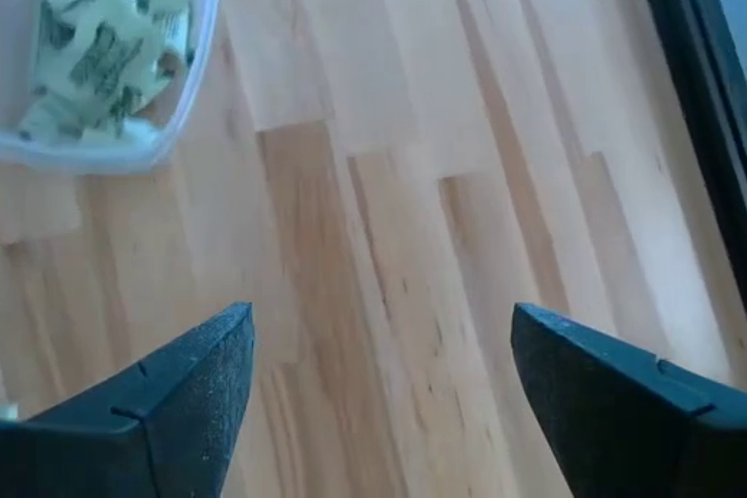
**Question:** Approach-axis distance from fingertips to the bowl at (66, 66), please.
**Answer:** 0.122 m.

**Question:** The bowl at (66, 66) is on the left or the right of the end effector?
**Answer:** Left.

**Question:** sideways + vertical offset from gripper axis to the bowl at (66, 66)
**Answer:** Left: 0.133 m, up: 0.056 m.

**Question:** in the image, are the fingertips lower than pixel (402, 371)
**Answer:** No.

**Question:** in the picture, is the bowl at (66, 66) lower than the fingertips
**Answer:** No.

